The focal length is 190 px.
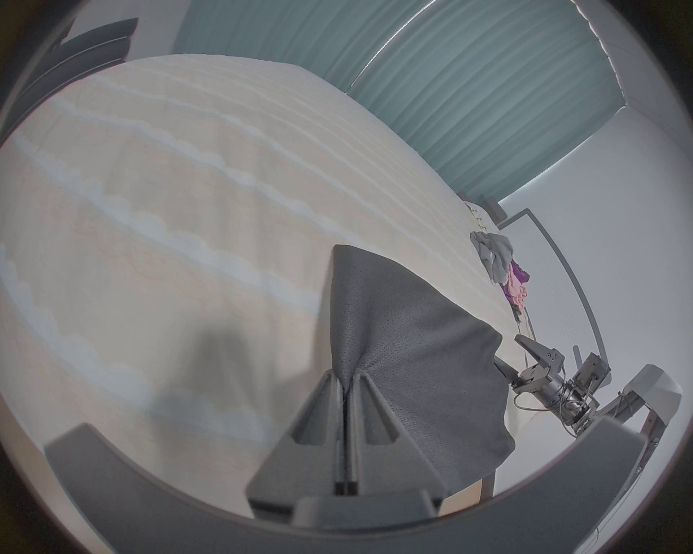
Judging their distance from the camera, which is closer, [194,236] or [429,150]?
[194,236]

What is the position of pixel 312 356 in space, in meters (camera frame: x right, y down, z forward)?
(-0.019, 0.044, 0.100)

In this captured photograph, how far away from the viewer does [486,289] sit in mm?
442

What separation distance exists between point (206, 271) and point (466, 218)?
1024 mm

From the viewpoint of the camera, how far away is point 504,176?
127.0 centimetres

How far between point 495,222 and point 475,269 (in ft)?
4.838

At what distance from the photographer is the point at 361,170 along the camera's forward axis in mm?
266

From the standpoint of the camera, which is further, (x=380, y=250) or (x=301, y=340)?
(x=380, y=250)

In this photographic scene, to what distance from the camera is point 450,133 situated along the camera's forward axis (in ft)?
3.636

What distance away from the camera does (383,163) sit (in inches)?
14.25

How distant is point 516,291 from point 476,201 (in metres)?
1.389

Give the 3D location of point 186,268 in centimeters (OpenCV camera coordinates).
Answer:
(-8.2, -0.5, 7.8)

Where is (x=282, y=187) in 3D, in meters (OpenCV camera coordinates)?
(-0.054, -0.077, 0.146)

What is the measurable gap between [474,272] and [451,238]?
110 millimetres

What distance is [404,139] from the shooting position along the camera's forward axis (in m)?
1.225

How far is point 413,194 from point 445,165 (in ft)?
4.669

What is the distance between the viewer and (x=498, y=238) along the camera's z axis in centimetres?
56.4

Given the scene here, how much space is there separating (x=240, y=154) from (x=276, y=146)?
0.169 ft

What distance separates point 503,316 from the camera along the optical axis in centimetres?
47.8

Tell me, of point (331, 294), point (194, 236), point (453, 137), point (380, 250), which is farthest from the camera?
point (453, 137)

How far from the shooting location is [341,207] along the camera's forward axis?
0.183 meters

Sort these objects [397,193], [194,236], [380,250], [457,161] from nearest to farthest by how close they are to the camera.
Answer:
[194,236]
[380,250]
[397,193]
[457,161]
